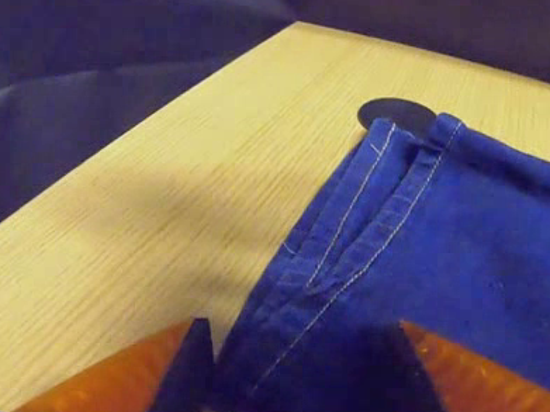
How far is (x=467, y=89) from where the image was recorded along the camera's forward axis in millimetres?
309

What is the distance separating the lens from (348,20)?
0.363m

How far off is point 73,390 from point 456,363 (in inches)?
4.17

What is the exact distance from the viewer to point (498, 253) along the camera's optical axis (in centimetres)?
20.3

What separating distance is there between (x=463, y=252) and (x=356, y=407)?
0.103 meters

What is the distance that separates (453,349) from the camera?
13.0 cm

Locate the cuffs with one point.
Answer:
[332, 258]

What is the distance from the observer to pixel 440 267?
0.663 ft

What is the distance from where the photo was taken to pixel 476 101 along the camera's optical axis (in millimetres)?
299

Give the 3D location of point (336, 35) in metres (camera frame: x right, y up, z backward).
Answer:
(0.056, 0.174, -0.376)

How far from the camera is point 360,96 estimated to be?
30.4 centimetres

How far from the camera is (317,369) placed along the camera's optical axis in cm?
16.5

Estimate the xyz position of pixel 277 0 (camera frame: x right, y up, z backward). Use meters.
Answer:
(0.001, 0.210, -0.369)

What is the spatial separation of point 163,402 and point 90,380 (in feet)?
0.077
